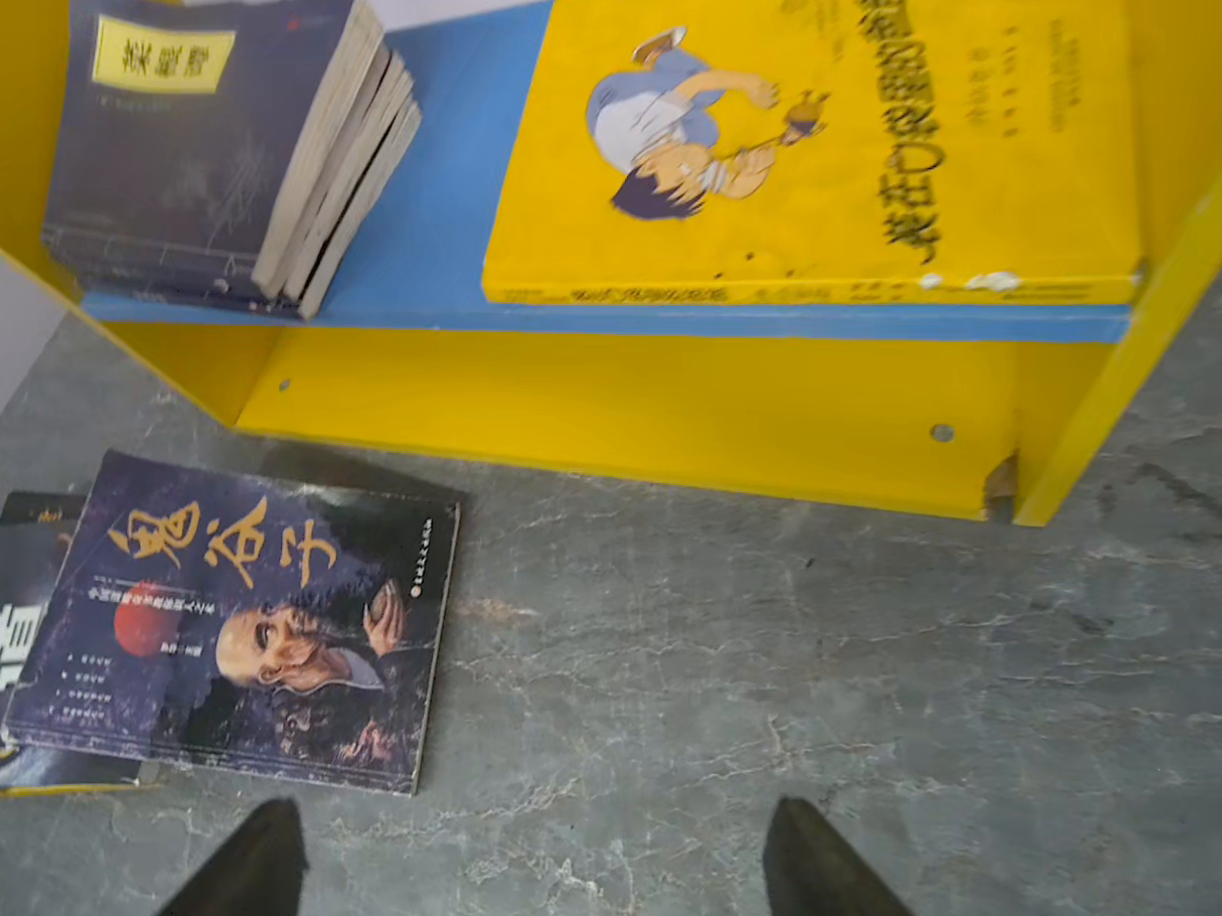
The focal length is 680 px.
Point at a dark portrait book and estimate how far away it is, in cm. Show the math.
Position in the image: (249, 601)
Edge pixels: (52, 594), (435, 650)
Span in the image = sqrt((435 - 52)**2 + (650 - 594)**2) = 387 px
Real span ~ 21.2 cm
Depth = focal length * real span / span in the image = 680 * 21.2 / 387 = 37.3 cm
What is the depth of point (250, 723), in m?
0.353
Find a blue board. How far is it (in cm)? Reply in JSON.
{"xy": [410, 274], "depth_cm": 31.2}
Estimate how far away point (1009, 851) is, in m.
0.262
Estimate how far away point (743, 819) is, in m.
0.296
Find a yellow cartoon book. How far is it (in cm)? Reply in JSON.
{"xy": [846, 131], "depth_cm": 24.0}
